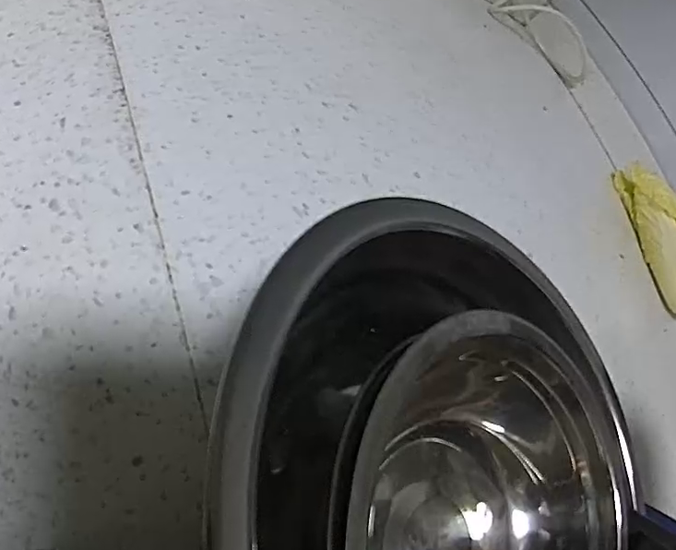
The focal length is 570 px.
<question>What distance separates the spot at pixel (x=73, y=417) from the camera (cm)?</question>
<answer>roughly 11.9cm</answer>
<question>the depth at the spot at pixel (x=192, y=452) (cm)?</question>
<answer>roughly 13.4cm</answer>
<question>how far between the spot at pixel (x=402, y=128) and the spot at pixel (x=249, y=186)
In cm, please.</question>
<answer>roughly 11.8cm</answer>
